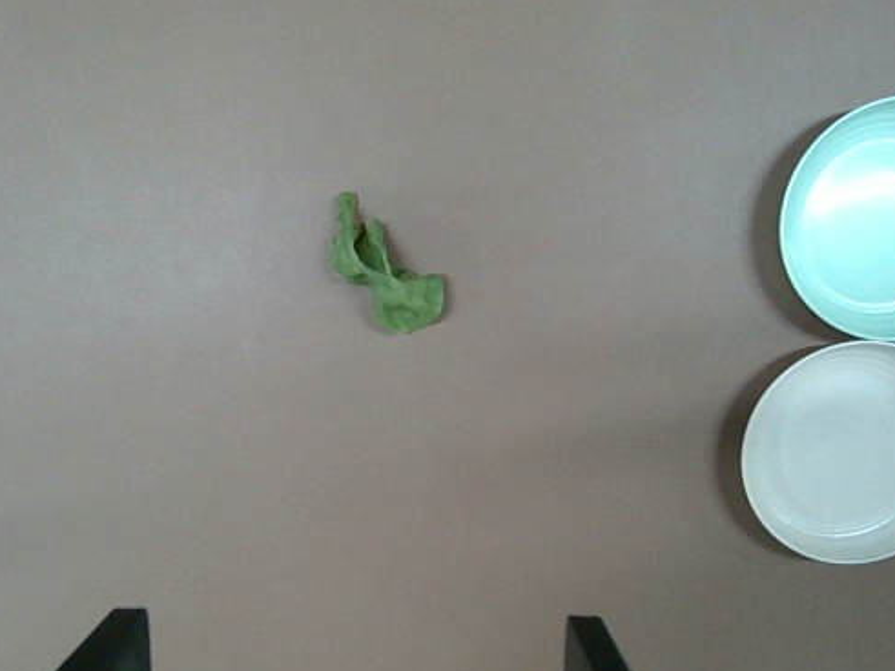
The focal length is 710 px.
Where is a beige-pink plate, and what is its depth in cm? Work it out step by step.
Pixel: (857, 453)
Opposite edges: (857, 341), (857, 562)
Span in pixels = 562 - 341 = 221 px
Physical span ≈ 19.7 cm
Distance from the camera = focal length * physical span / span in pixels = 710 * 19.7 / 221 = 63.3 cm
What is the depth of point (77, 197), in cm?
61.0
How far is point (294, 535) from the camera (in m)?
0.65
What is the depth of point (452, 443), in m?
0.64
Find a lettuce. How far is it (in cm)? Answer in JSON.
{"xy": [409, 301], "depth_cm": 58.3}
